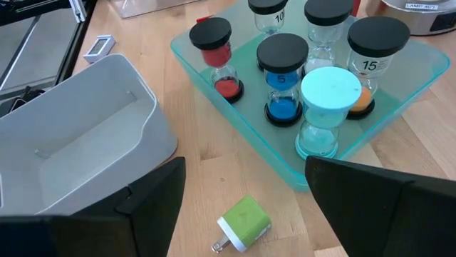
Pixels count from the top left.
How much should the hand move in the plane normal to the approach direction to point right at the mint tray at 420,63?
1) right: 7.2 inches, up: 1.4 inches
2) left: 7.2 inches, up: 1.4 inches
3) right: 7.2 inches, down: 1.4 inches
4) left: 7.2 inches, down: 1.4 inches
1) right: 7.2 inches, up: 1.4 inches
Robot self-check: advance 3 inches in gripper direction; still short of the mint tray at 420,63?
1) No
2) Yes
2) Yes
